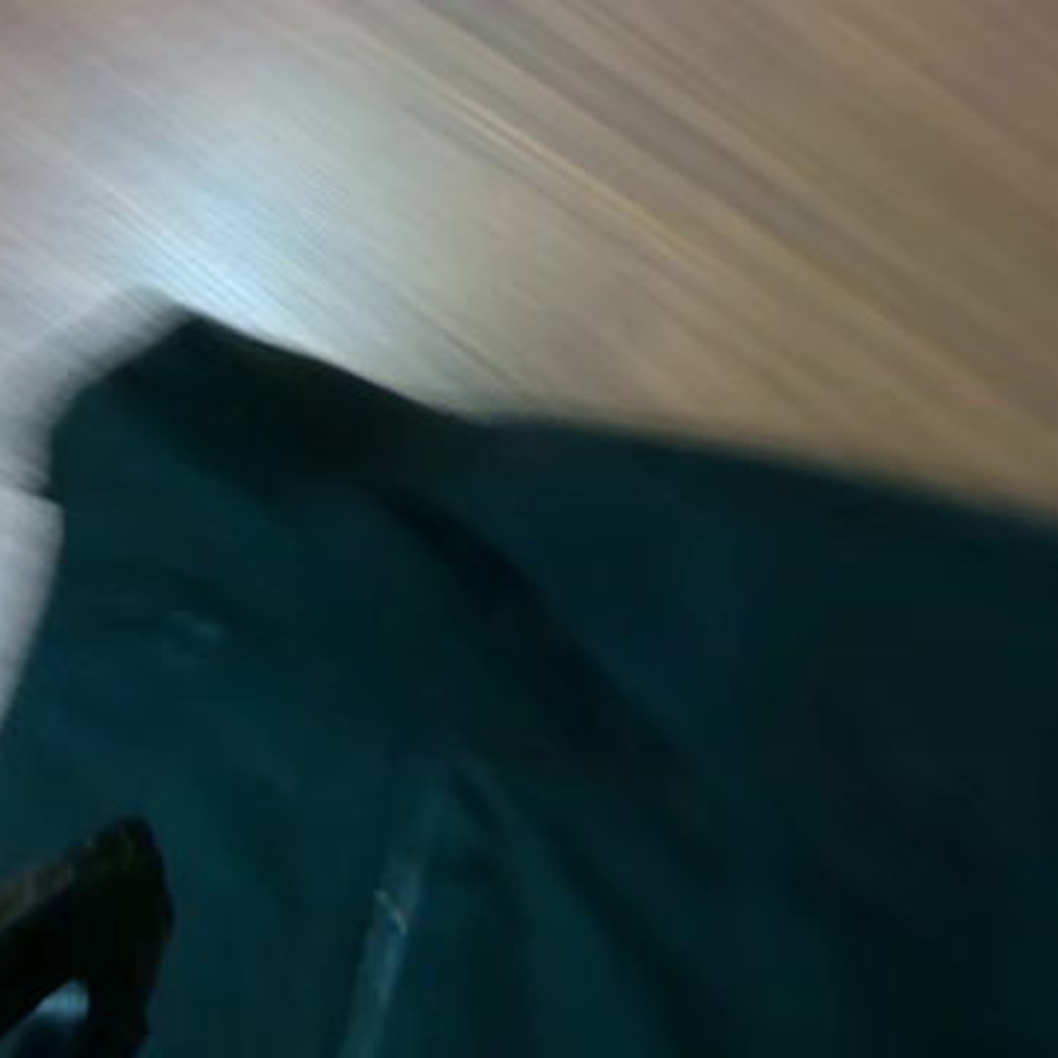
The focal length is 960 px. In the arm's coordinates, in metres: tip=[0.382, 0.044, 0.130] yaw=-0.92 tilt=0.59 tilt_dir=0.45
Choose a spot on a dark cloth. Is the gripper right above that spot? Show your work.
Dark cloth: pixel (627, 739)
Where the gripper would land: (551, 738)
Gap right in the picture ≈ 0.019 m
Gap up in the picture ≈ -0.001 m
Picture right, in the arm's axes = (cos(yaw), sin(yaw)) = (cos(-0.92), sin(-0.92)) = (0.606, -0.796)
Picture up, in the arm's axes = (-sin(yaw), cos(yaw)) = (0.796, 0.606)
Move = gap right × picture right + gap up × picture up = 0.019 × (0.606, -0.796) + (-0.001) × (0.796, 0.606) = (0.011, -0.016) m
Goal = tip + move = (0.382, 0.044) + (0.011, -0.016) = (0.393, 0.028) m
Length of the move = √(0.011² + (-0.016)²) = 0.019 m
Lined up (within 0.02 m)? 0.019 < 0.02, so yes
